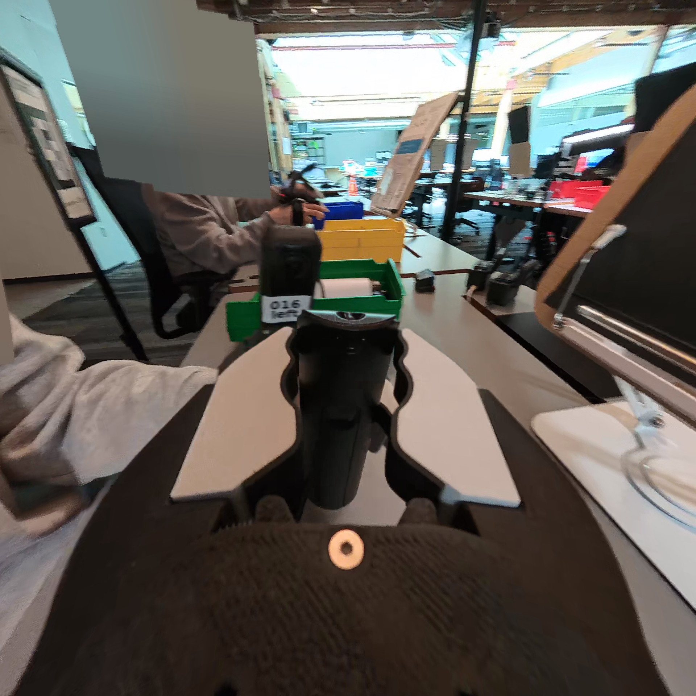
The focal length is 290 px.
Q1. I want to know how far the spot at pixel (664, 620) is from the camera.
Options: 31.3 centimeters | 49.5 centimeters | 19.8 centimeters | 12.6 centimeters
A1. 19.8 centimeters

Q2. What's the range from the camera to the spot at pixel (367, 365)?
Options: 6.5 centimeters | 12.2 centimeters
A2. 12.2 centimeters

Q3. Who is nearer to the camera, the spot at pixel (442, 317) or the spot at pixel (432, 614)?
Options: the spot at pixel (432, 614) | the spot at pixel (442, 317)
A3. the spot at pixel (432, 614)

